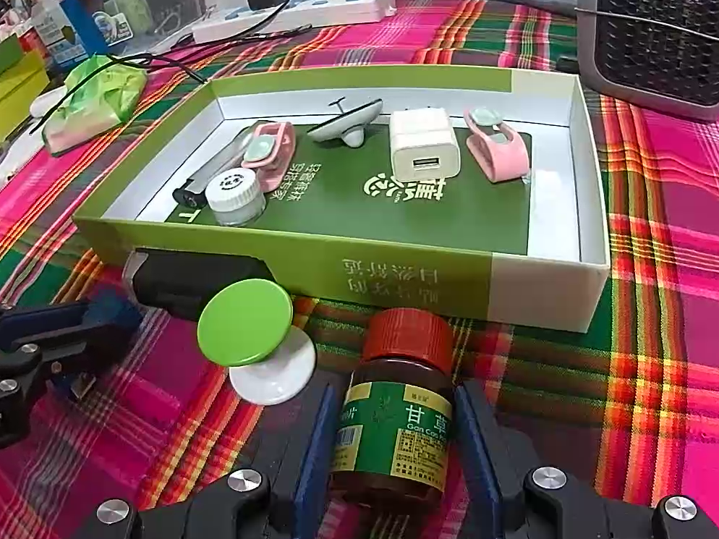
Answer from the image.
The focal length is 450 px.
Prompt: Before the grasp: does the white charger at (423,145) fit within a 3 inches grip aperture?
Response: yes

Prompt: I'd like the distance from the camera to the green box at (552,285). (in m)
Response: 0.135 metres

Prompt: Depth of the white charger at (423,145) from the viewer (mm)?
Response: 200 millimetres

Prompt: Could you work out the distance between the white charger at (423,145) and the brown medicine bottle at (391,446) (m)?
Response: 0.143 metres

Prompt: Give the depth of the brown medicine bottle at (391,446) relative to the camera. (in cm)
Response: 10.4 centimetres

